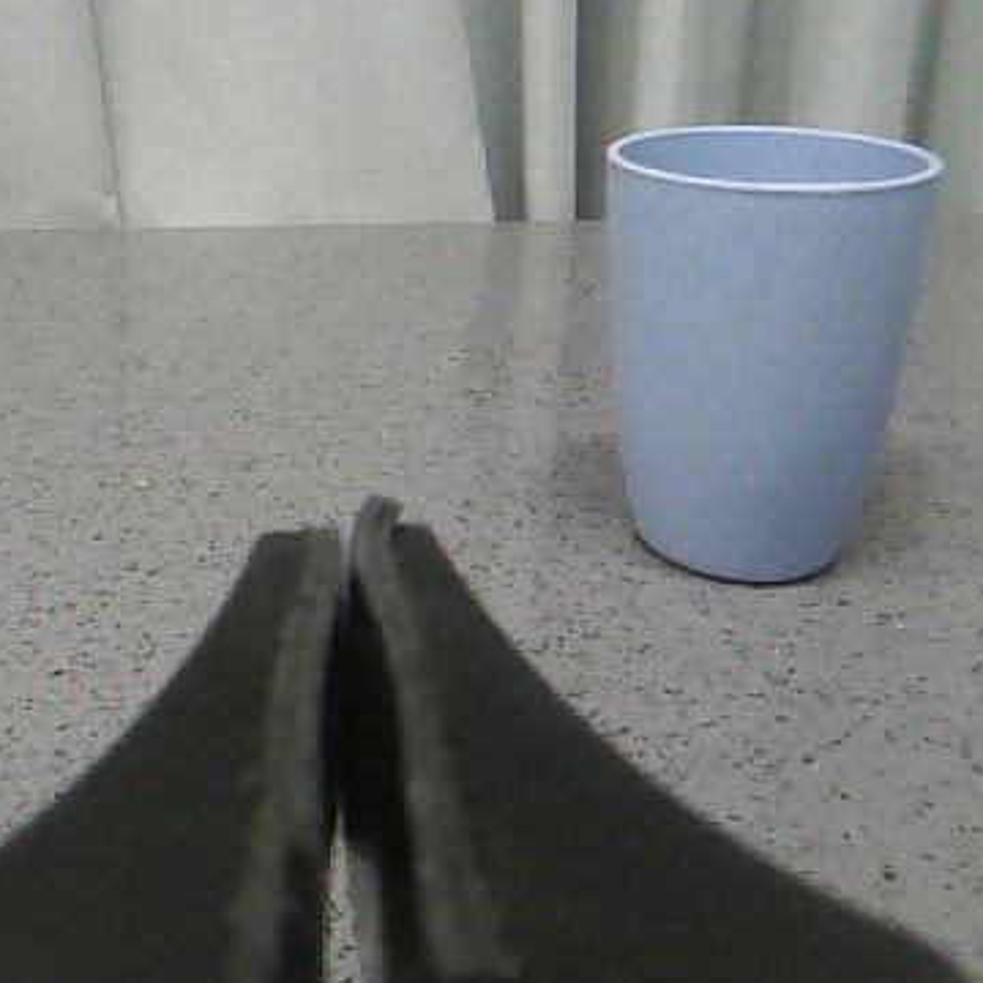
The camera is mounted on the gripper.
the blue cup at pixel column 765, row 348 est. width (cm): 6.9
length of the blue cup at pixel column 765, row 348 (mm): 121
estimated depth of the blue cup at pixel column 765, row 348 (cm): 31.0
